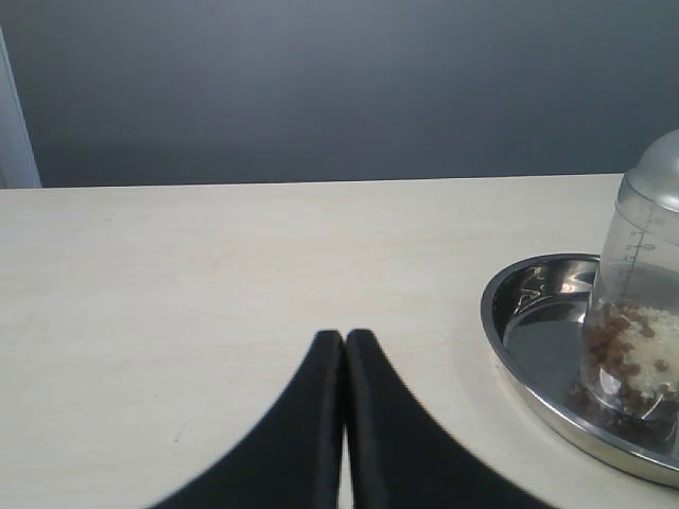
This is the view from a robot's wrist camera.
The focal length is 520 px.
Prompt: Please tell me the depth of the spot at (512, 292) as seen from the camera.
Response: From the lens, the spot at (512, 292) is about 44.9 cm away.

Prompt: Please tell me the depth of the spot at (172, 294) as seen from the camera.
Response: From the lens, the spot at (172, 294) is about 46.7 cm away.

Prompt: Please tell me the depth of the dish at pixel (530, 308) as seen from the camera.
Response: From the lens, the dish at pixel (530, 308) is about 45.9 cm away.

Prompt: Please tell me the depth of the bottle at pixel (642, 308) as seen from the camera.
Response: From the lens, the bottle at pixel (642, 308) is about 32.8 cm away.

Prompt: Please tell me the depth of the spot at (484, 200) as seen from the camera.
Response: From the lens, the spot at (484, 200) is about 66.4 cm away.

Prompt: Please tell me the depth of the spot at (155, 376) as seen from the camera.
Response: From the lens, the spot at (155, 376) is about 37.8 cm away.

